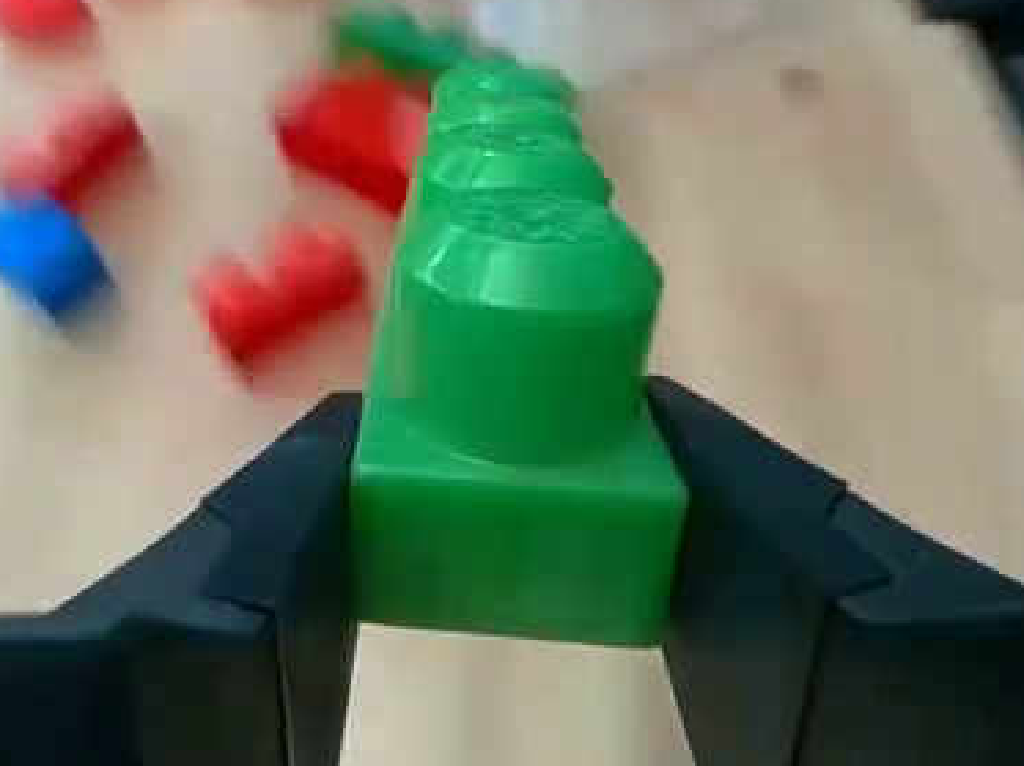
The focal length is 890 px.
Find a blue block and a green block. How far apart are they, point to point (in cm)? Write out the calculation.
Blue block: pixel (34, 240), depth ≈ 36.0 cm
Green block: pixel (514, 495), depth ≈ 8.4 cm
Difference across the image ≈ 16.1 cm
Depth difference = 36.0 - 8.4 = 27.6 cm
Total distance = √(difference across the image² + depth difference²) = √(16.1² + 27.6²) = 32.0 cm
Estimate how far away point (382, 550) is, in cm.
8.6
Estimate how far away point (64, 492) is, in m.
0.326
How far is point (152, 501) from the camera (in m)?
0.321
